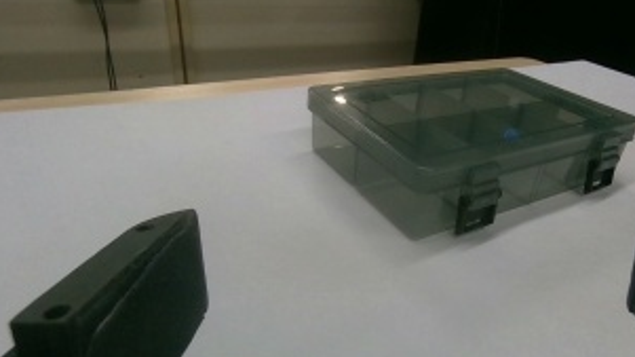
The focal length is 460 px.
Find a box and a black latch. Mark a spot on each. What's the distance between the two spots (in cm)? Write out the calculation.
Box: pixel (454, 146), depth ≈ 25.8 cm
Black latch: pixel (482, 193), depth ≈ 24.5 cm
Offset across the image ≈ 2.9 cm
Depth offset = 25.8 − 24.5 = 1.3 cm
Total distance = √(offset across the image² + depth offset²) = √(2.9² + 1.3²) = 3.2 cm
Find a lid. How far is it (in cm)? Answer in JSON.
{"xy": [435, 125], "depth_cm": 28.7}
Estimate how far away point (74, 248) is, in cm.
21.9
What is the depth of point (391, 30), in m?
1.795
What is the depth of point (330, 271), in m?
0.223
